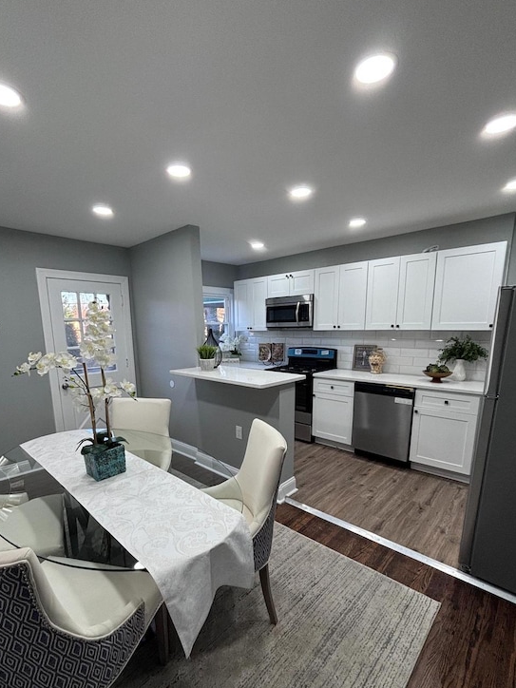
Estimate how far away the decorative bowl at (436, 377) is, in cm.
330.1
